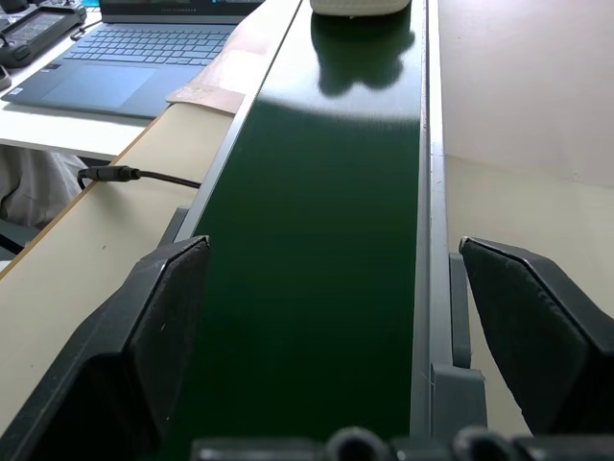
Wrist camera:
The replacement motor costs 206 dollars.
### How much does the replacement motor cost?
The replacement motor costs 206 dollars.

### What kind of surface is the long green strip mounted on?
A cream-coloured tabletop

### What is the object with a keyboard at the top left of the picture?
A laptop

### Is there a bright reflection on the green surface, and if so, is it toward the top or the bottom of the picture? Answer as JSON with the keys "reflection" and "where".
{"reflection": true, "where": "top"}

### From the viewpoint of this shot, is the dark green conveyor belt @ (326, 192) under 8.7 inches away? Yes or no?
Yes.

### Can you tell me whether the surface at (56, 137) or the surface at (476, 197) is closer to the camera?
surface at (476, 197)

